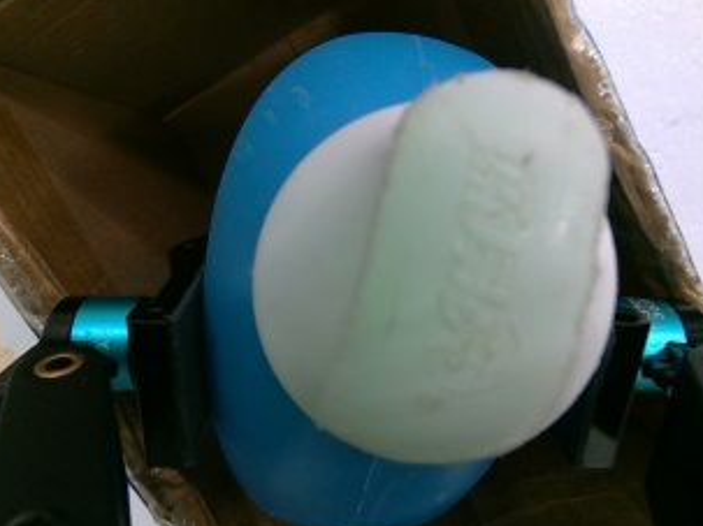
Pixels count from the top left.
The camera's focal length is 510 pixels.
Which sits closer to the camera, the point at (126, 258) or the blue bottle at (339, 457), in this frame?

the blue bottle at (339, 457)

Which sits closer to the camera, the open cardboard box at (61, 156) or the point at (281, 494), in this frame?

the point at (281, 494)

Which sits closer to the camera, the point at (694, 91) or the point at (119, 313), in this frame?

the point at (119, 313)

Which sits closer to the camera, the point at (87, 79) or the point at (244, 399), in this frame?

the point at (244, 399)

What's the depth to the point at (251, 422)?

3.3 inches

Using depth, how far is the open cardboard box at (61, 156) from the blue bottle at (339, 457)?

3.6 inches

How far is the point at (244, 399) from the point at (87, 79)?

4.3 inches

